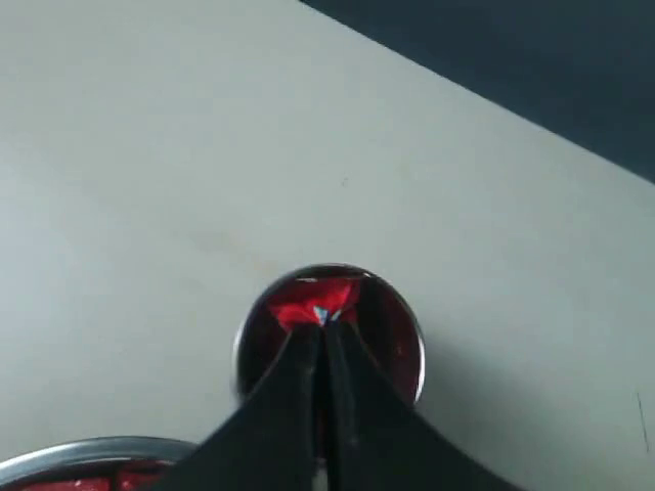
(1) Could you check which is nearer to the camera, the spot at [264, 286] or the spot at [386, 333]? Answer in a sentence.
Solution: It's the spot at [386, 333].
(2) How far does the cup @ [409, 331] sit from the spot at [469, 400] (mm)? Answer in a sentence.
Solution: I'd say 89 millimeters.
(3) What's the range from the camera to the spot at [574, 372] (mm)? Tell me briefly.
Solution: Approximately 258 millimeters.
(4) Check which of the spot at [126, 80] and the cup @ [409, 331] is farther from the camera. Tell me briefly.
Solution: Probably the spot at [126, 80].
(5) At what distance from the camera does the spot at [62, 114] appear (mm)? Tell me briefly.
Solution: Roughly 284 millimeters.
